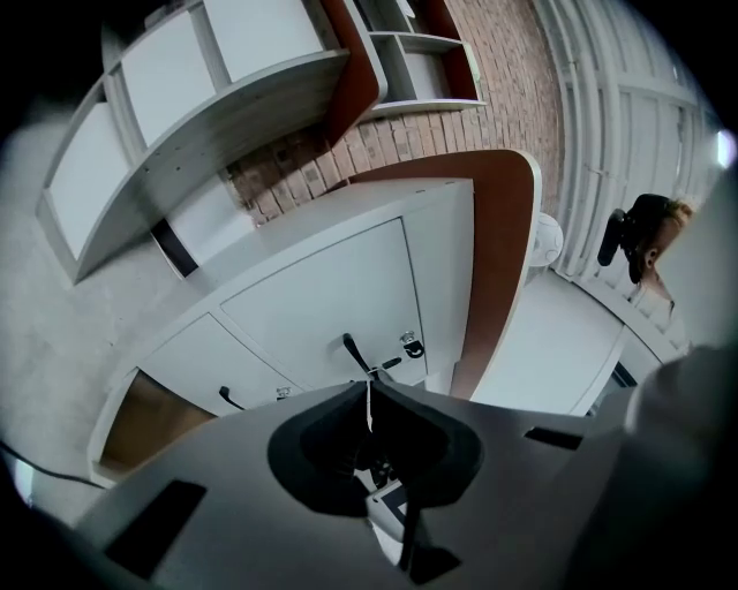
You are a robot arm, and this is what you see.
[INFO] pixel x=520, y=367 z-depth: 0.95 meters
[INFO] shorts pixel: not visible
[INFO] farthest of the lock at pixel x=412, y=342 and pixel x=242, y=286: the lock at pixel x=412, y=342
